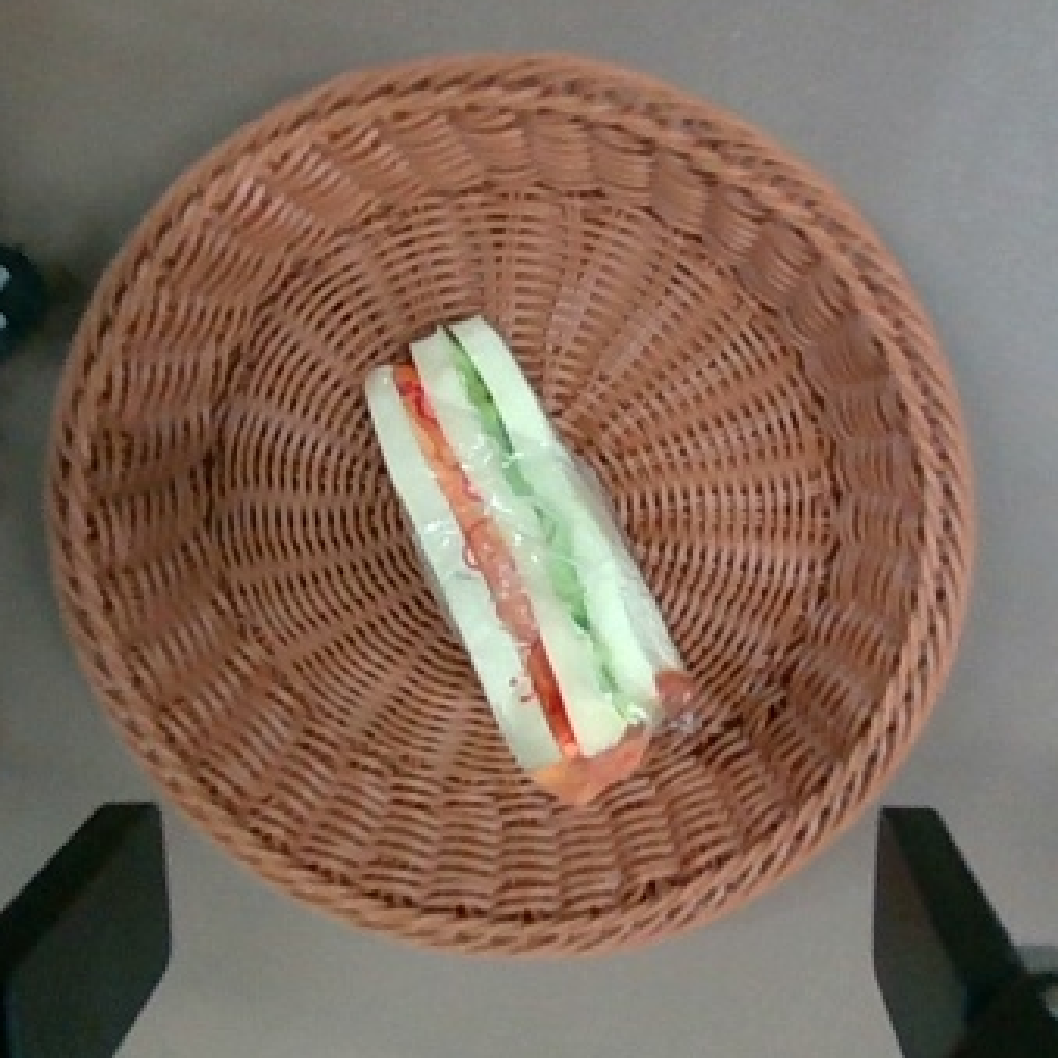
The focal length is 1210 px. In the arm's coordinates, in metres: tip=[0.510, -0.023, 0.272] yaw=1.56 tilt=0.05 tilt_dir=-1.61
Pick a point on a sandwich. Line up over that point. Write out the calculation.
Sandwich: pixel (553, 610)
Where the gripper would land: (607, 505)
Gap right in the image ≈ -0.013 m
Gap up in the image ≈ -0.022 m
Image right, in the arm's axes = (cos(yaw), sin(yaw)) = (cos(1.56), sin(1.56)) = (0.011, 1.000)
Image up, in the arm's axes = (-sin(yaw), cos(yaw)) = (-1.000, 0.011)
Move = gap right × image right + gap up × image up = -0.013 × (0.011, 1.000) + (-0.022) × (-1.000, 0.011) = (0.022, -0.013) m
Goal = tip + move = (0.510, -0.023) + (0.022, -0.013) = (0.532, -0.036) m
Distance to move = √(0.022² + (-0.013)²) = 0.026 m
Lined up before the move (within 0.02 m)? 0.026 ≥ 0.02, so no
